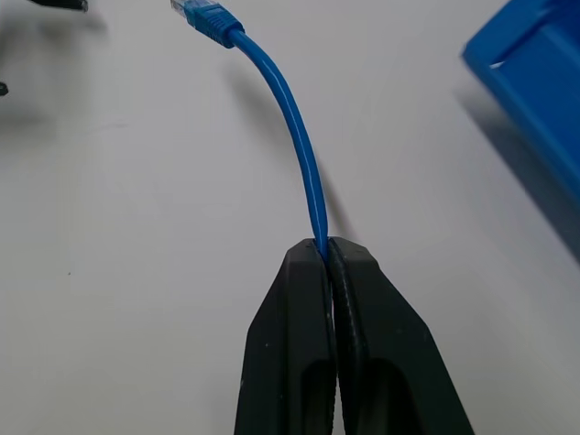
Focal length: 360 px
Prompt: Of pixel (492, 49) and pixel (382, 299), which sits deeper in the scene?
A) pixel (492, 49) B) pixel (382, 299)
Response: A

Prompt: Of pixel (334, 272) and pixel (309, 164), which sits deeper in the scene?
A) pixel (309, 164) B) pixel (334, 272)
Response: A

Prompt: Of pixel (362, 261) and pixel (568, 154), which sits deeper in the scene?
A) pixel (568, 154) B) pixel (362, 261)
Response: A

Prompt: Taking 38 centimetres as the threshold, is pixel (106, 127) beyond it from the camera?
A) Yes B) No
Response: B

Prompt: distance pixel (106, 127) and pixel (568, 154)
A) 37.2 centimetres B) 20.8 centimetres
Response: B

